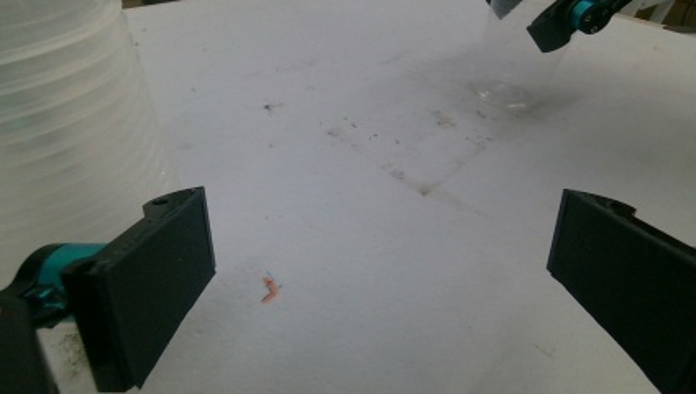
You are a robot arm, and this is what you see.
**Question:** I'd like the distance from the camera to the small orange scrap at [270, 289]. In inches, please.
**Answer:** 5.4 inches

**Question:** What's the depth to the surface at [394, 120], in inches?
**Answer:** 9.3 inches

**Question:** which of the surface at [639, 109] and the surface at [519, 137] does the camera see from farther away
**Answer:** the surface at [639, 109]

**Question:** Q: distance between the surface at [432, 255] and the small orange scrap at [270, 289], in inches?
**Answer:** 2.8 inches

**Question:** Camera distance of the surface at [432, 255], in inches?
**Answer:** 6.1 inches

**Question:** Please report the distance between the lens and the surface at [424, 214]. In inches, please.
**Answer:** 6.8 inches

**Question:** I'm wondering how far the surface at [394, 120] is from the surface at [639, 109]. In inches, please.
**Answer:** 8.0 inches

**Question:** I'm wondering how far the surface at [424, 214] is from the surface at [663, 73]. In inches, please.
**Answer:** 13.2 inches

